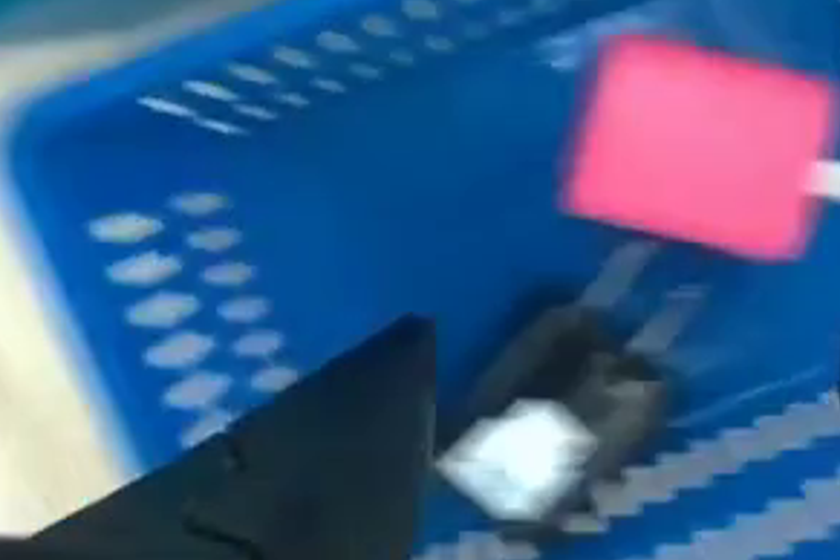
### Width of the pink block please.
Roughly 40mm

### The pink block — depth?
Roughly 161mm

